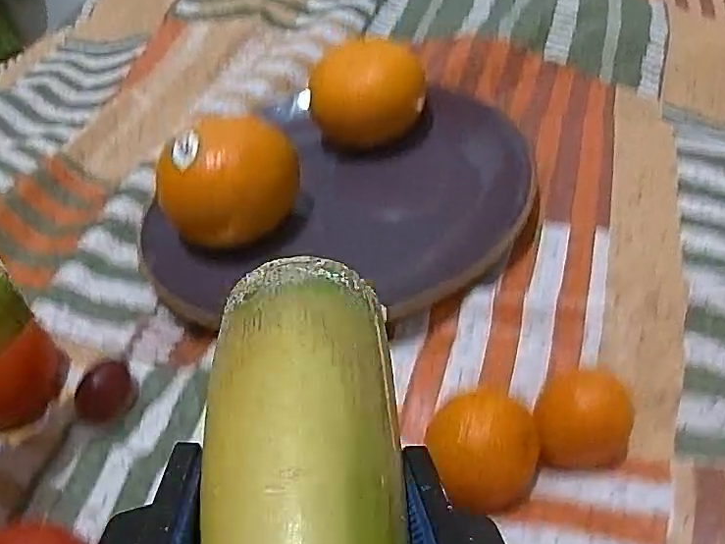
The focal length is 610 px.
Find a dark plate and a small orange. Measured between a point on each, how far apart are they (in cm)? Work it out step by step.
Dark plate: at (424, 213), depth ≈ 26.5 cm
Small orange: at (228, 178), depth ≈ 25.3 cm
Gap in the image plane ≈ 8.7 cm
Depth gap = 26.5 - 25.3 = 1.2 cm
Straight-line distance = √(gap in the image plane² + depth gap²) = √(8.7² + 1.2²) = 8.8 cm
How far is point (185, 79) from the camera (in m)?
0.411
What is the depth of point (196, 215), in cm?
26.0
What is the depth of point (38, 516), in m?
0.200
